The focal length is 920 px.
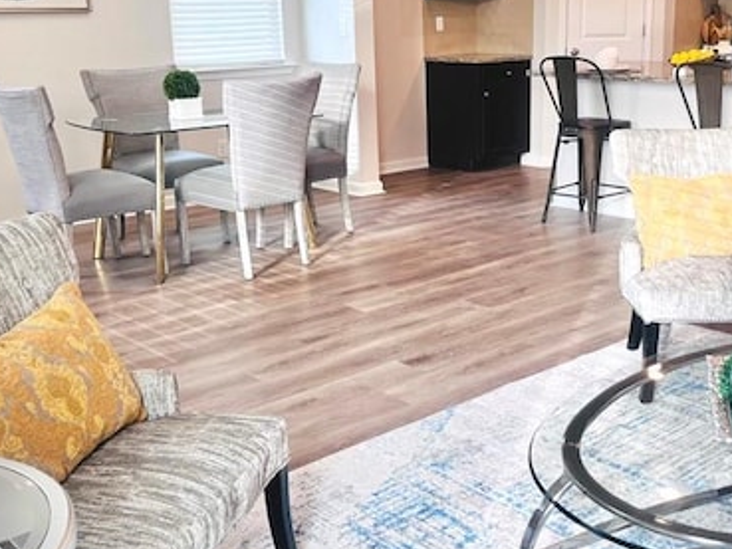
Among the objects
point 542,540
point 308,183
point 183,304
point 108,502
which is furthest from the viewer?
point 308,183

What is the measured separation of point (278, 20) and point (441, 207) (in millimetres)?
1909

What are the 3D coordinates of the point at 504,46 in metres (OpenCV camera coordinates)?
(1.17, -1.92, 7.65)

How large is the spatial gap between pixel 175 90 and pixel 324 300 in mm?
1375

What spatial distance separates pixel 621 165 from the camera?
10.7ft

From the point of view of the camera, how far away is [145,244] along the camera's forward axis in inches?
209

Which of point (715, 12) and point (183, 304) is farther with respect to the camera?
point (715, 12)

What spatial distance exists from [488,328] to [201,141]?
3324mm

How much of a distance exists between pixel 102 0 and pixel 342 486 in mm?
4245

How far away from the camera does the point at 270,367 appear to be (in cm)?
354

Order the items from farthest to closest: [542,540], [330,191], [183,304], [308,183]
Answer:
1. [330,191]
2. [308,183]
3. [183,304]
4. [542,540]

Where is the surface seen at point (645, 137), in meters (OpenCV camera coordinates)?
(1.00, -0.49, 3.25)

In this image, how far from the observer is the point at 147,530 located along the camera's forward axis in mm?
1624

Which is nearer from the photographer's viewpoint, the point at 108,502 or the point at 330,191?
the point at 108,502

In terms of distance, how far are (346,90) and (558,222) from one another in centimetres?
153

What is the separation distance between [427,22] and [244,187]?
11.7ft

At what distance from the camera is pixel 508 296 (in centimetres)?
427

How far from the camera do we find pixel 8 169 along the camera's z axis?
570 cm

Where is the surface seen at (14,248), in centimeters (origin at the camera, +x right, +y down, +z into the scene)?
(-76, -6, 205)

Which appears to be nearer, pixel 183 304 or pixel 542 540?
pixel 542 540

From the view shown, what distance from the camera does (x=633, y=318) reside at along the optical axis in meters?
3.30

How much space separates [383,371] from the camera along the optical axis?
3.44m

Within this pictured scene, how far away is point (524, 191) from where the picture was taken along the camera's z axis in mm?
6607
